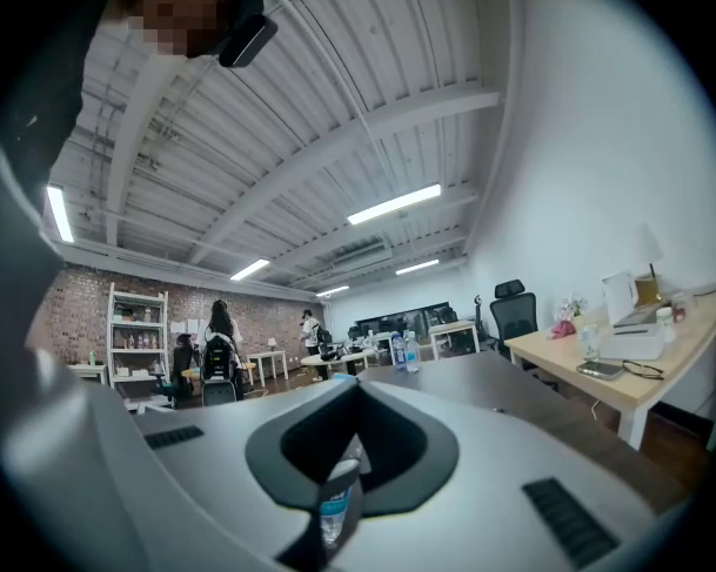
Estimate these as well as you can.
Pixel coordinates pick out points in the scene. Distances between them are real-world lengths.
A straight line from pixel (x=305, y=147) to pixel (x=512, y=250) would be 308.5 centimeters long.
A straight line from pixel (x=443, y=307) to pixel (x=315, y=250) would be 349.4 centimeters long.
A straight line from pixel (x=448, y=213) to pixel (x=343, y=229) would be 225.6 centimeters long.
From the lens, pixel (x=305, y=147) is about 163.2 centimeters away.
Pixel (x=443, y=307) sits 439.5 centimeters from the camera.
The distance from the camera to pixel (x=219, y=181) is 172.6 centimeters.
